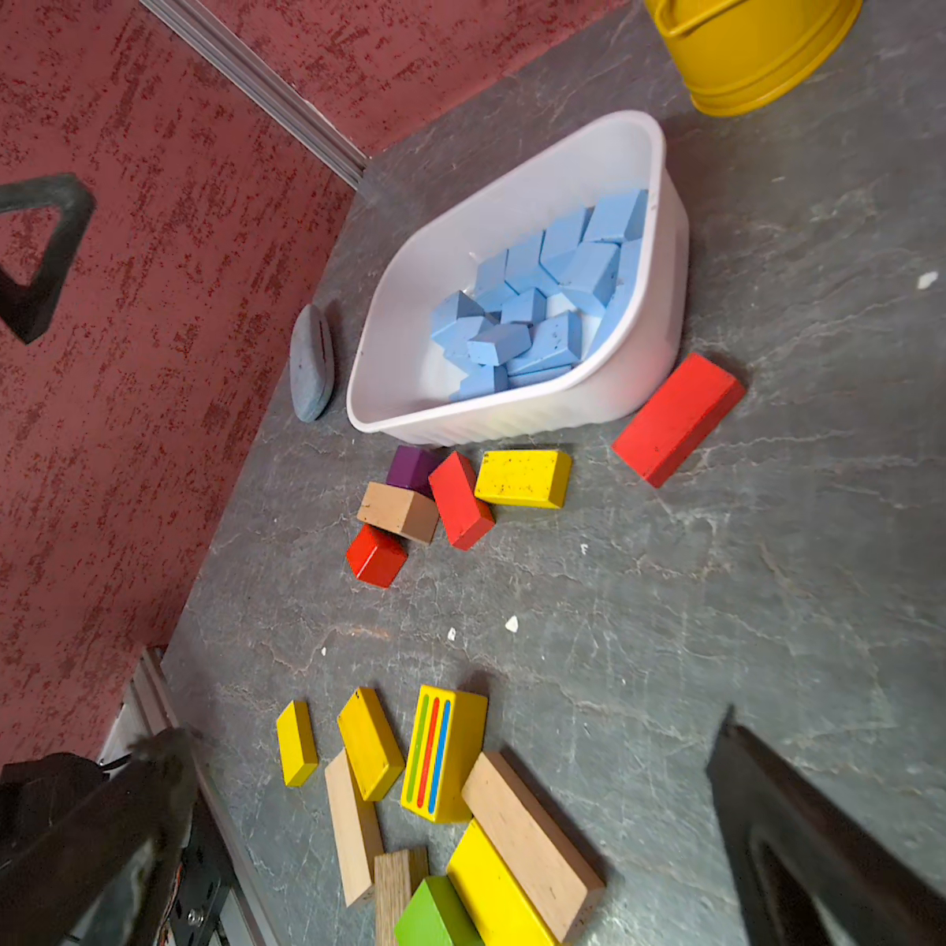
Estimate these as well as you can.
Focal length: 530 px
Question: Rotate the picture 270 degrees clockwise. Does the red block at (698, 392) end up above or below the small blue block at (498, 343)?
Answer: above

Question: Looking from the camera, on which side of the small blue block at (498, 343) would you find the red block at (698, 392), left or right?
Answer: right

